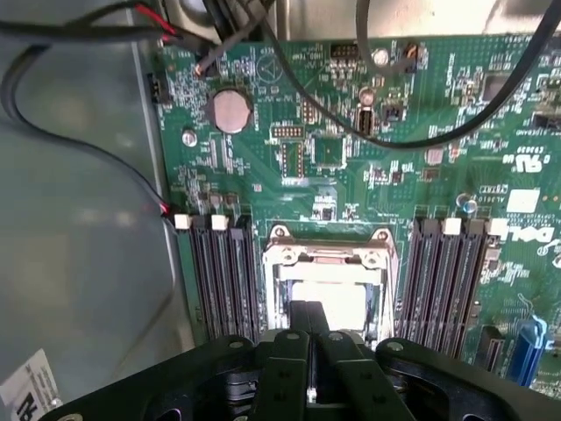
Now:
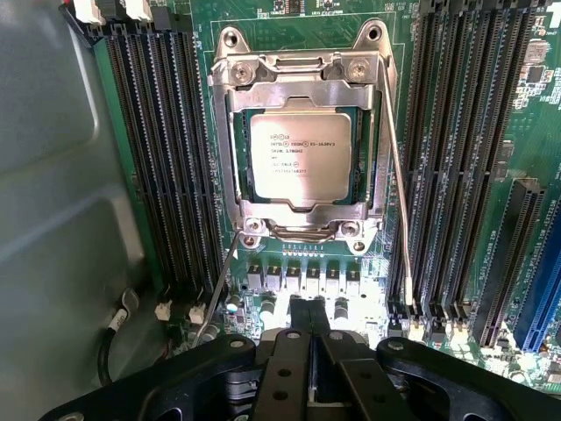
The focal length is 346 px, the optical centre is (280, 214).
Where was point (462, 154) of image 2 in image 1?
[445, 311]
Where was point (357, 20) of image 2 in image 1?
[370, 227]
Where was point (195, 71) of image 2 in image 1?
[252, 249]
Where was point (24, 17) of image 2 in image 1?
[143, 233]
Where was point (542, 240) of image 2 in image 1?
[506, 365]
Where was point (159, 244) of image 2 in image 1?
hidden
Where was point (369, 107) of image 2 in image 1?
[379, 283]
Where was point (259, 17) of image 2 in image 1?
[301, 220]
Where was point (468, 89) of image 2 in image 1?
[448, 272]
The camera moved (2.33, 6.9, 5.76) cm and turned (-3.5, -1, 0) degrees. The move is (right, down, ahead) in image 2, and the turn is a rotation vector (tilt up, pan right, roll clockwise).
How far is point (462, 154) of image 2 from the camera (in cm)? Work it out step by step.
Match in image 1: (445, 311)
Lens distortion: small
Corrected for the turn = (445, 311) rotated by (3.5, 1, 0) degrees = (450, 289)
Shift in y = 289 - 154 = 135 px
Pixels from centre = 289 - 214 = 75 px
Depth = (focal length × move down - pixels from centre × move ahead) / shift = (346 × 6.9 - 75 × 5.76) / 135 = (2387.4 - 432) / 135 = 1955.4 / 135 = 14.5 cm
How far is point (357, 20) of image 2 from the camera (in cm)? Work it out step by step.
Match in image 1: (370, 227)
Lens distortion: small
Corrected for the turn = (370, 227) rotated by (3.5, 1, 0) degrees = (376, 206)
Shift in y = 206 - 20 = 186 px
Pixels from centre = 206 - 214 = -8 px
Depth = (focal length × move down - pixels from centre × move ahead) / shift = (346 × 6.9 - (-8) × 5.76) / 186 = (2387.4 - (-46.08)) / 186 = 2433.48 / 186 = 13.1 cm
